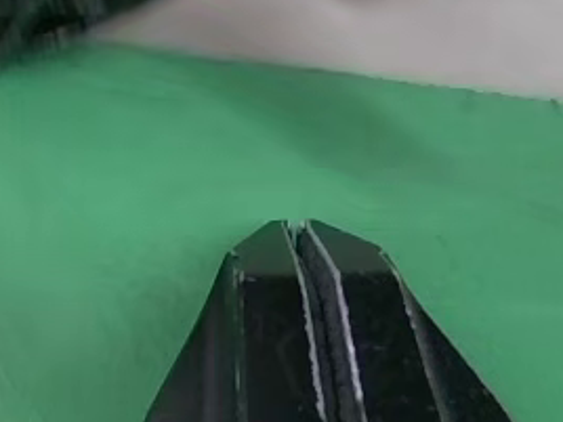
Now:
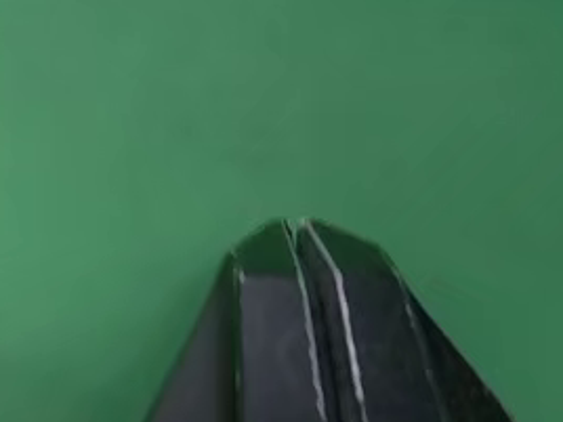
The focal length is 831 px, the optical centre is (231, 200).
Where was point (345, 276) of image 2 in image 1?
on the gripper
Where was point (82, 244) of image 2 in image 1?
out of view
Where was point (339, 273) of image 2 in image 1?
on the gripper
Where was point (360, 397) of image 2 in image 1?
on the gripper
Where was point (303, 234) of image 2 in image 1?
on the gripper
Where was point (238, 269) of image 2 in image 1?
on the gripper
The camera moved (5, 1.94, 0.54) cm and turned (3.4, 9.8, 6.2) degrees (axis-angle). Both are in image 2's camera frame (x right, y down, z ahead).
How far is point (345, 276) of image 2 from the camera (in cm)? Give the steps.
Match in image 1: it moves with the camera, so can't triangulate
Estimated depth ≈ 7.4 cm
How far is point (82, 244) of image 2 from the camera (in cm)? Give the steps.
Match in image 1: out of view, so can't triangulate
Estimated depth ≈ 9.9 cm
